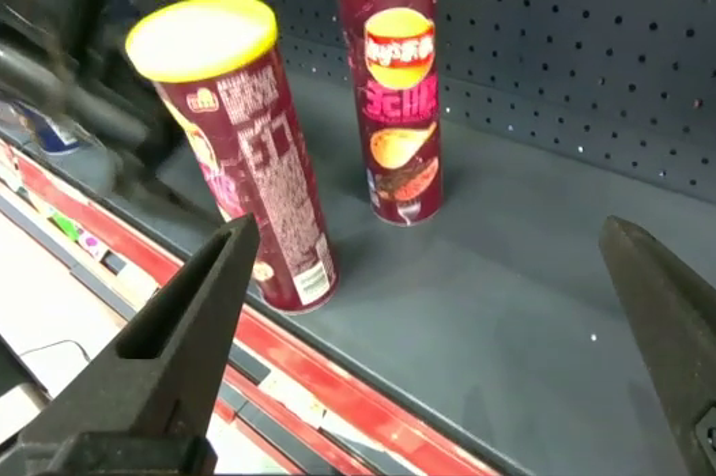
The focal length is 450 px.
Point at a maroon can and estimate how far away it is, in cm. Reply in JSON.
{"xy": [387, 25], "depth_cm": 25.9}
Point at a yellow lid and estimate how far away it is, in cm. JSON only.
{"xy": [199, 38], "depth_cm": 19.5}
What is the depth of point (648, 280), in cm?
10.0
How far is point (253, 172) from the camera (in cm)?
22.8
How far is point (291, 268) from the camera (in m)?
0.30
